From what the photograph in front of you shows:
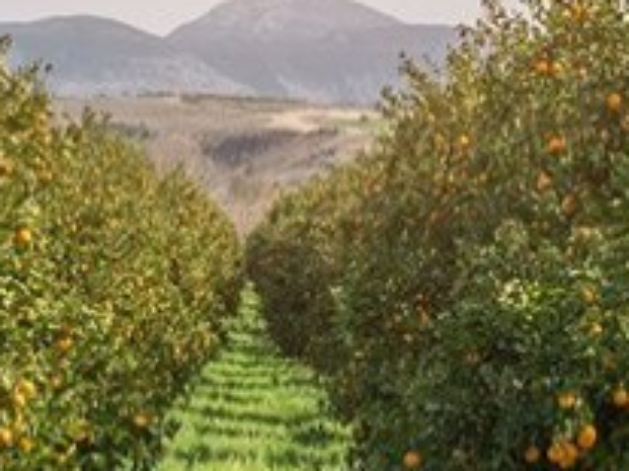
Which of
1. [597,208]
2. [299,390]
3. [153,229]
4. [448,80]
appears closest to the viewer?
[597,208]

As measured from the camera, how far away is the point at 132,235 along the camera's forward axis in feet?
83.4

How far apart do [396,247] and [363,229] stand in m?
4.01

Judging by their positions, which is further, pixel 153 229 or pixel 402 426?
pixel 153 229

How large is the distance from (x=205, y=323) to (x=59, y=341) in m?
19.5

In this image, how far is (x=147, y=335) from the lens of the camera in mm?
23832

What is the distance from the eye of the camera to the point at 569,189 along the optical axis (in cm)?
1235

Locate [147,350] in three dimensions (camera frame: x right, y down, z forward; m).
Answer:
(-2.22, 1.53, 23.59)

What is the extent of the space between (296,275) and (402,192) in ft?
81.9

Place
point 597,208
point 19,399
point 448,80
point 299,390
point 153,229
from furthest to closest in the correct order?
point 299,390 → point 153,229 → point 448,80 → point 19,399 → point 597,208

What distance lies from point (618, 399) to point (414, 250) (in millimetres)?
5577

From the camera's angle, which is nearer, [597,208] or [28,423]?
[597,208]

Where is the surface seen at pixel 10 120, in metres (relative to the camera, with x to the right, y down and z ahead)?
(-2.75, -1.04, 16.10)

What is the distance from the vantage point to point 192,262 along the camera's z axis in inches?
1371

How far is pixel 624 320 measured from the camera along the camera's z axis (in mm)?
10250

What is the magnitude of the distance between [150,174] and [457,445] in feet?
90.4

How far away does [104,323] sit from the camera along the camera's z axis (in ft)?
58.5

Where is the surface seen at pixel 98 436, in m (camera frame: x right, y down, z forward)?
(-2.26, 2.10, 18.59)

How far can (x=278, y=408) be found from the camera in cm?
3784

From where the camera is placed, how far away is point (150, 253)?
2648cm

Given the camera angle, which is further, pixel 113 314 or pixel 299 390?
pixel 299 390

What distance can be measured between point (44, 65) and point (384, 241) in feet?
12.3

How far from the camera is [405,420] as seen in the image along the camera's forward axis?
12639 millimetres
